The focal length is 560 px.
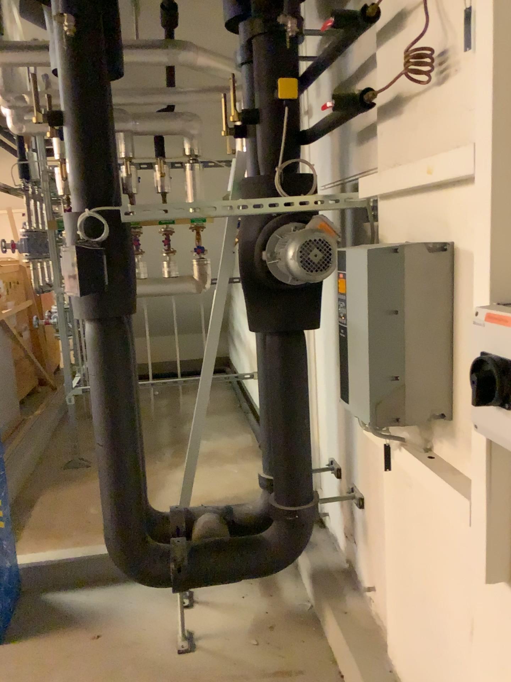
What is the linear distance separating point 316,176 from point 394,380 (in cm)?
106

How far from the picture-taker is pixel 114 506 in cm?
204

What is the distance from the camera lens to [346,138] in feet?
6.61

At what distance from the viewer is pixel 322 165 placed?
2.10 m

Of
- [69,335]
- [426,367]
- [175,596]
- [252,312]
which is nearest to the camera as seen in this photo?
[426,367]

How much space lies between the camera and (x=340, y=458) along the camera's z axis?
2398 millimetres

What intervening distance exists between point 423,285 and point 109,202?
1.04 meters

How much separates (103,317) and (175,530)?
0.94 meters

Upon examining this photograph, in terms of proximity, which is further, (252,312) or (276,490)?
(276,490)

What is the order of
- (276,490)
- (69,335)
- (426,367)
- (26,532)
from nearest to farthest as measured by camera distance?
(426,367), (276,490), (26,532), (69,335)

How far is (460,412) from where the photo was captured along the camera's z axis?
4.21 feet

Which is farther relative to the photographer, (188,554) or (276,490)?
(276,490)

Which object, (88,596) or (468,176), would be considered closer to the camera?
(468,176)

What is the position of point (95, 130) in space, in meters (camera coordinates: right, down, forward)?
(-0.50, -0.64, 1.79)

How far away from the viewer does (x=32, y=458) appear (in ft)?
12.6

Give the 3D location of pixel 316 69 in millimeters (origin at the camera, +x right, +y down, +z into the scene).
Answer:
(215, -908, 1943)

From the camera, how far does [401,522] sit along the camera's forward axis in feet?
5.49

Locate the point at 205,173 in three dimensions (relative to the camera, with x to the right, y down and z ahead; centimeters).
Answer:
(-31, -101, 356)

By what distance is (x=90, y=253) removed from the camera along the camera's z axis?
188 cm

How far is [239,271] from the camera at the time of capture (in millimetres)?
2107

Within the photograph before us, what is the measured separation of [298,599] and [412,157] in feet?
6.08

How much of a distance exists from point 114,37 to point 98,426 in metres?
1.29

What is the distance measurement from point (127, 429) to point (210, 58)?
209cm
